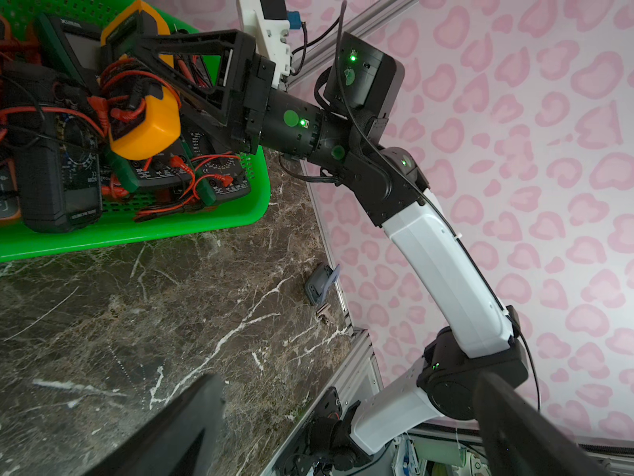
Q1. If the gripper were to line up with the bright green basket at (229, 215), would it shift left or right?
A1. left

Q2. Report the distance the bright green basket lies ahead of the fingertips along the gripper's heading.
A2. 11.2 in

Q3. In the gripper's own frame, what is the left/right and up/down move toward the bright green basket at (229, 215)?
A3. left 6.6 in, down 2.2 in

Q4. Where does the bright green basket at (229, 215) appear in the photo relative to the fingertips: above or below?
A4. above

